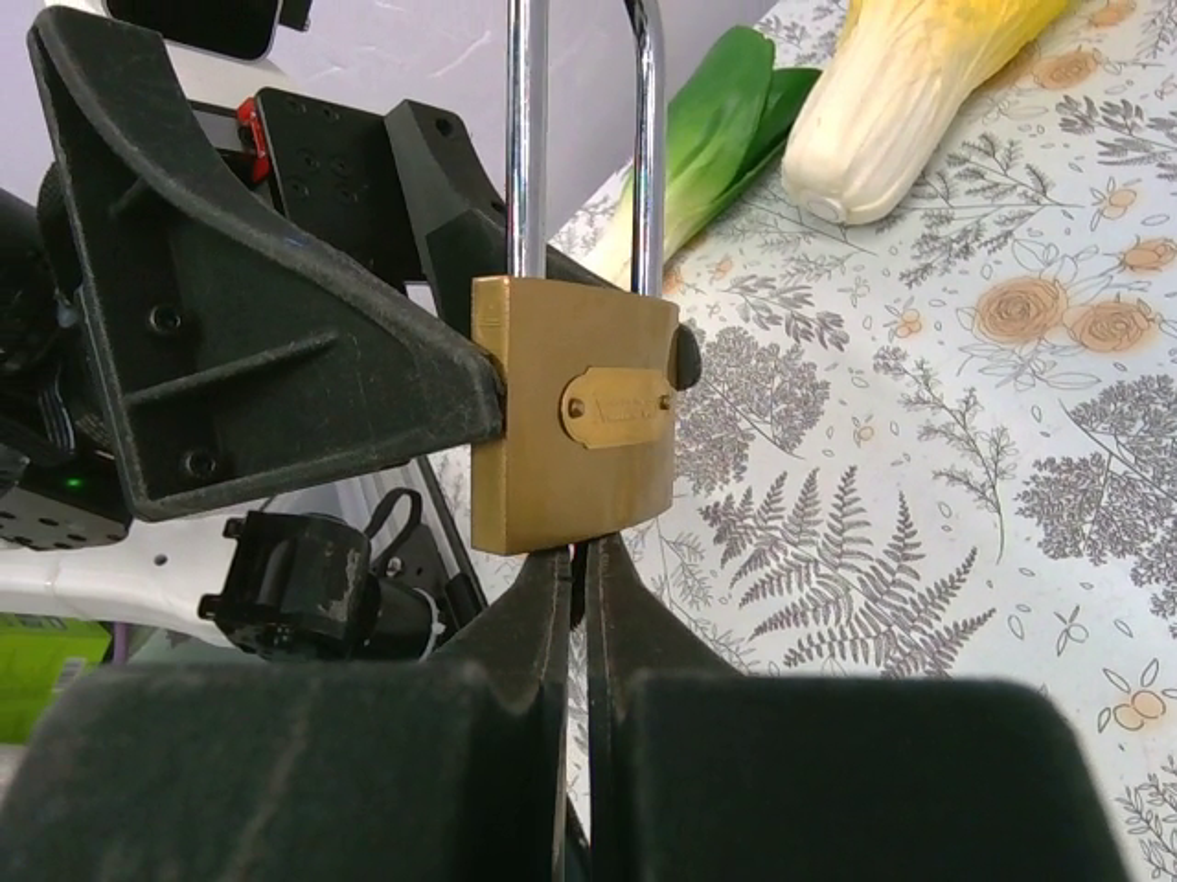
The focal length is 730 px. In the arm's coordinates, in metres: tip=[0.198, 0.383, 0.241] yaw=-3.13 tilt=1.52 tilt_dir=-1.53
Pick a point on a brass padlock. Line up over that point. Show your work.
Brass padlock: pixel (578, 469)
Spot straight below the gripper: (582, 541)
Gap right in the image ≈ 0.016 m
Gap up in the image ≈ -0.001 m
Image right, in the arm's axes = (cos(yaw), sin(yaw)) = (cos(-3.13), sin(-3.13)) = (-1.000, -0.012)
Image up, in the arm's axes = (-sin(yaw), cos(yaw)) = (0.012, -1.000)
Move = gap right × image right + gap up × image up = 0.016 × (-1.000, -0.012) + (-0.001) × (0.012, -1.000) = (-0.016, 0.001) m
Goal = tip + move = (0.198, 0.383) + (-0.016, 0.001) = (0.182, 0.384) m
Length of the move = √((-0.016)² + 0.001²) = 0.016 m
Lined up before the move (within 0.02 m)? 0.016 < 0.02, so yes
